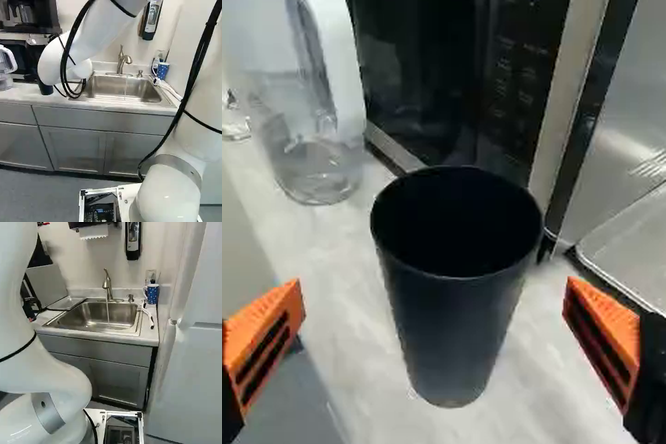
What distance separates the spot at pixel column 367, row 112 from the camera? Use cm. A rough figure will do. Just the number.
45
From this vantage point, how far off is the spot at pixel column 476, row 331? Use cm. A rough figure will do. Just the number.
17
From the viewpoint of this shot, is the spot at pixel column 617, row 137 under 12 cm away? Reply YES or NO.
NO
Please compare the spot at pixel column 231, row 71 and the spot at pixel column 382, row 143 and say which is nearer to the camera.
spot at pixel column 231, row 71
